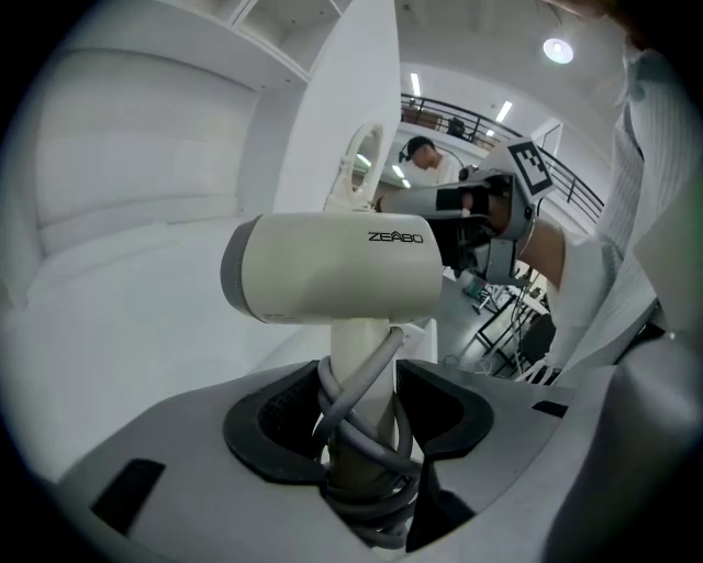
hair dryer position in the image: 339,269
